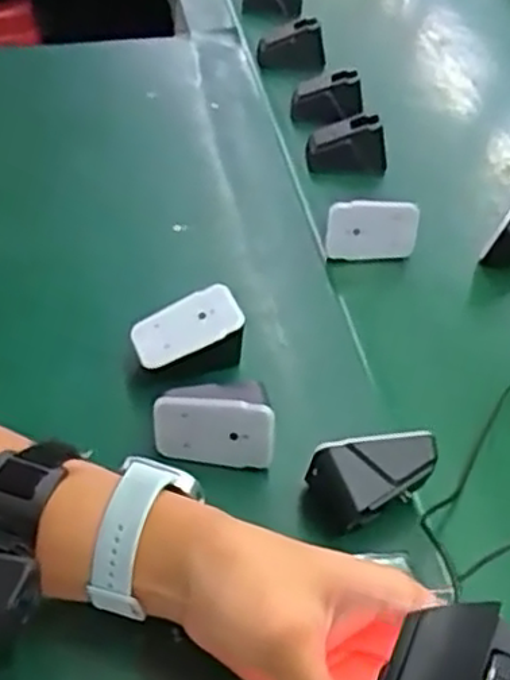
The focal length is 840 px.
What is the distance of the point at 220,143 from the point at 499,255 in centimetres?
27.7

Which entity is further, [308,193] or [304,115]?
[304,115]

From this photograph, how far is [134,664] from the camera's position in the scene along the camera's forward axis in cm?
41.0

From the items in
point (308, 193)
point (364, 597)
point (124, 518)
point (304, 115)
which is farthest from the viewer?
point (304, 115)

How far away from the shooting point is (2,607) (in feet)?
1.10

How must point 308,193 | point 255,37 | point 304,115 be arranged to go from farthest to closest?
point 255,37 > point 304,115 > point 308,193

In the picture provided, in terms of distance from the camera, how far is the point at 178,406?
47.3 cm

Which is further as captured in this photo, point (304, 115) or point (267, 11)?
point (267, 11)

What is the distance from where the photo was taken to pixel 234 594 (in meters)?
0.32

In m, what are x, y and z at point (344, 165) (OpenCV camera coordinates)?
(0.078, -0.151, 0.763)

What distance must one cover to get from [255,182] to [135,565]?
1.434 ft

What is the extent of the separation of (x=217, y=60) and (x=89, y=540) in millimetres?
644

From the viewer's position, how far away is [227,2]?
3.379 ft

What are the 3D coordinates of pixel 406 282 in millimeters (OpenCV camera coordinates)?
(114, -42, 650)

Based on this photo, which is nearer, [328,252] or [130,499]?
[130,499]

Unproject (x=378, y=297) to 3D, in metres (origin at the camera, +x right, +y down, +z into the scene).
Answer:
(0.092, -0.030, 0.643)

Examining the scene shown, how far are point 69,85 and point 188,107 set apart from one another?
123 millimetres

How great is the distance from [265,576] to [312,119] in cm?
59.3

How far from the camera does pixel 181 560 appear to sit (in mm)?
356

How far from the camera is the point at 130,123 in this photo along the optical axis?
801 millimetres

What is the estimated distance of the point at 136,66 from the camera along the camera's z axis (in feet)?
2.83

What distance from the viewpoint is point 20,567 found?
352mm

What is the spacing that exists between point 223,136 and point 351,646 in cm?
55.1
